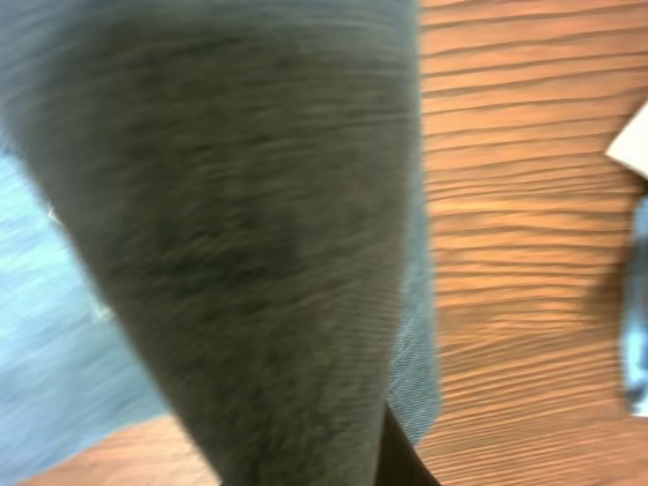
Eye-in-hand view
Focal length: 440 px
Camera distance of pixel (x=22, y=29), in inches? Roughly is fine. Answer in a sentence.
The z-distance from the camera to pixel (x=22, y=29) is 5in.
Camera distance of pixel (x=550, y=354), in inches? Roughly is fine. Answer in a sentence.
The z-distance from the camera to pixel (x=550, y=354) is 9in.
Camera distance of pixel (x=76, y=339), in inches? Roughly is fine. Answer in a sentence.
The z-distance from the camera to pixel (x=76, y=339) is 8in.
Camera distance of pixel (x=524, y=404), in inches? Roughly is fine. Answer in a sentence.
The z-distance from the camera to pixel (x=524, y=404) is 9in.
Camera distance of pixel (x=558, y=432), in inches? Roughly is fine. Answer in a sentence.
The z-distance from the camera to pixel (x=558, y=432) is 9in.
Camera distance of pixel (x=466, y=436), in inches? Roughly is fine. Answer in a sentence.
The z-distance from the camera to pixel (x=466, y=436) is 9in.
